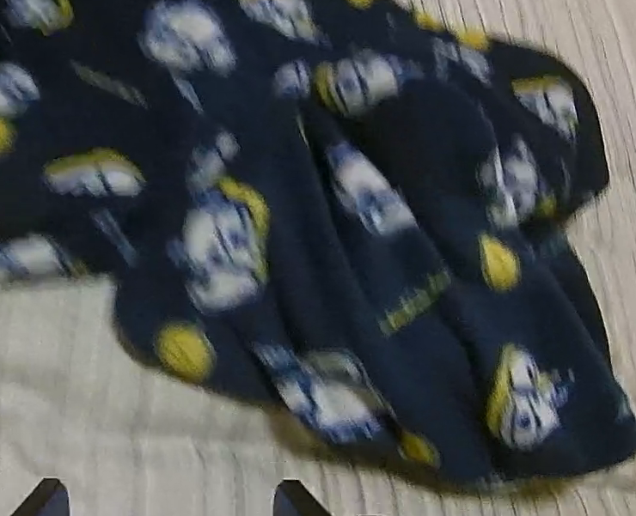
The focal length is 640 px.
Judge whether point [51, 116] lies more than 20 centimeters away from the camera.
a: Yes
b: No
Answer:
a
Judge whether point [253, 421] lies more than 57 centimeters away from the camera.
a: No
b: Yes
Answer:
a
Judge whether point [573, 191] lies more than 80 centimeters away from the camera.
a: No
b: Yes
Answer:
a
